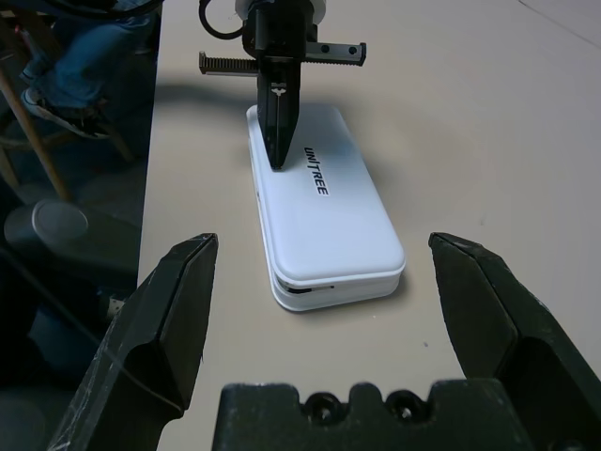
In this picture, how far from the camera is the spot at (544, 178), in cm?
32.0
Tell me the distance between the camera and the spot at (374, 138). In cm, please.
35.3
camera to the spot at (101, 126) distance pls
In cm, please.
116.1
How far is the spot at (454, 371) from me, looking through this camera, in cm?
20.9
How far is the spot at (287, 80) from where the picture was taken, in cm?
26.3
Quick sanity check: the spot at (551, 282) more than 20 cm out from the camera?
Yes.
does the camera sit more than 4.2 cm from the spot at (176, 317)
Yes.
